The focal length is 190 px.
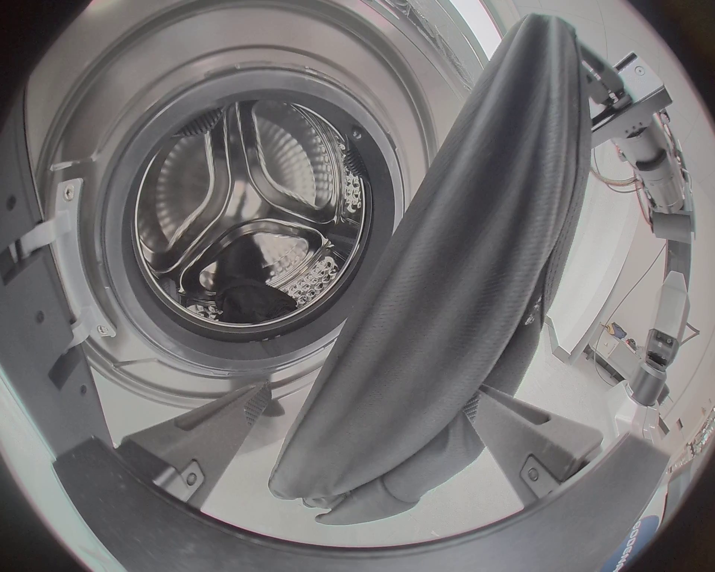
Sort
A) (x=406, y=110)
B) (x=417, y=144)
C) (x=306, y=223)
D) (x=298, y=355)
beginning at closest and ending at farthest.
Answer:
(x=406, y=110)
(x=417, y=144)
(x=298, y=355)
(x=306, y=223)

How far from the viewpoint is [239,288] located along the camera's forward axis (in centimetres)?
35.7

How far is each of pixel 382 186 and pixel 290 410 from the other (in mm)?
396

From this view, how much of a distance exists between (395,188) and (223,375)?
300 millimetres

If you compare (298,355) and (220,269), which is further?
(220,269)

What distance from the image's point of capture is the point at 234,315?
314 millimetres

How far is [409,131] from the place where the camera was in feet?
0.596

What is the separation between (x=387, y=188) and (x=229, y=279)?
361mm

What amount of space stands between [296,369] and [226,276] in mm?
257

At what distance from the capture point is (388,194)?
0.738ft

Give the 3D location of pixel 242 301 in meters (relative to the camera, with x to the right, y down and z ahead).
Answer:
(-0.218, 0.030, 0.337)

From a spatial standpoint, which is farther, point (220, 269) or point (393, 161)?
point (220, 269)

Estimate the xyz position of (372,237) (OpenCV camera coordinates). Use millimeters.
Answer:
(24, -73, 285)

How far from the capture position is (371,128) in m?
0.154

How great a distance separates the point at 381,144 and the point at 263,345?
29.0 centimetres

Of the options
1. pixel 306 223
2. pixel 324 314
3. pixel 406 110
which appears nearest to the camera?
pixel 406 110

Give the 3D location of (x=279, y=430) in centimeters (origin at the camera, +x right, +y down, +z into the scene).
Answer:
(-16.2, 30.1, 32.8)

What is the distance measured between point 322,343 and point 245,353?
0.109 m

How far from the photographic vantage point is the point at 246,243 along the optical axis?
1.330 feet

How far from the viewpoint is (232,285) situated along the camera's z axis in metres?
0.350

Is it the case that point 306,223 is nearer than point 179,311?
No

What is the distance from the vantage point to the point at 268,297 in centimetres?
38.1

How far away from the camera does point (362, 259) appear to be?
307 millimetres
